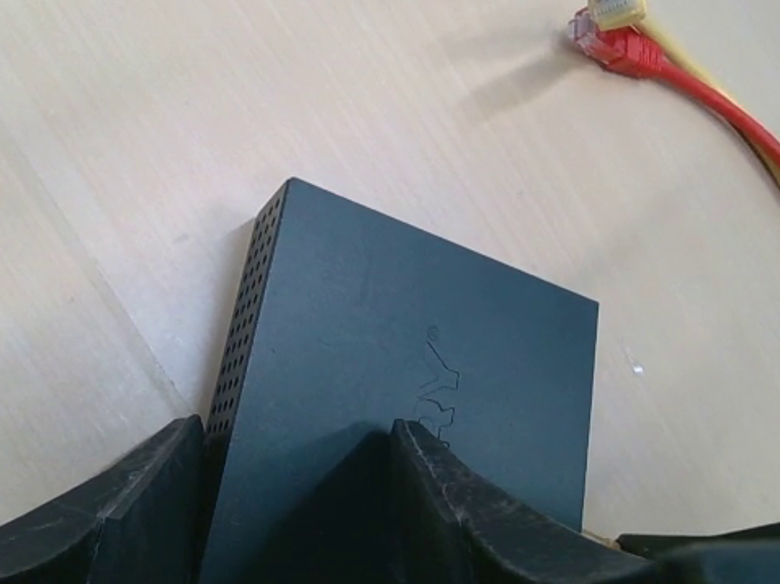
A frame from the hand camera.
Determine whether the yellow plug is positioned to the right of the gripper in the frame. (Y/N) Y.
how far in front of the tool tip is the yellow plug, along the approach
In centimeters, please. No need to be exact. 16
